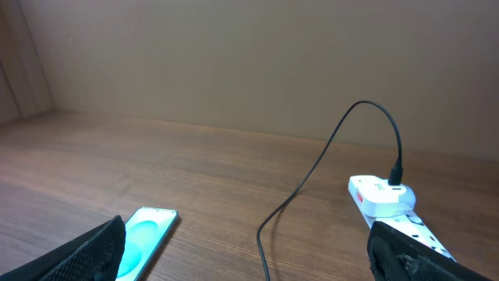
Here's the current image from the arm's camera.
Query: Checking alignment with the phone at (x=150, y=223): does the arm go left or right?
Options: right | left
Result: left
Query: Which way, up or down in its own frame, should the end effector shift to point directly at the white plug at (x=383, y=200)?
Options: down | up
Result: down
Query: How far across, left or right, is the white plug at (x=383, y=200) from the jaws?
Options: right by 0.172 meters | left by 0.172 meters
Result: right by 0.172 meters
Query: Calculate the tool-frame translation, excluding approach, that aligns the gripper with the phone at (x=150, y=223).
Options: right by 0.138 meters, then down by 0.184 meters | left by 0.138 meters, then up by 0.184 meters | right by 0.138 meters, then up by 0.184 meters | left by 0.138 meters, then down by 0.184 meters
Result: left by 0.138 meters, then down by 0.184 meters
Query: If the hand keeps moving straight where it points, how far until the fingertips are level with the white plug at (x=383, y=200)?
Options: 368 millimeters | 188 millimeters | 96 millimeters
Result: 188 millimeters
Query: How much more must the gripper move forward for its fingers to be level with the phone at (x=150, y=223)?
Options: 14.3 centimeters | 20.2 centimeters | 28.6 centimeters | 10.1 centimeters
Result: 20.2 centimeters
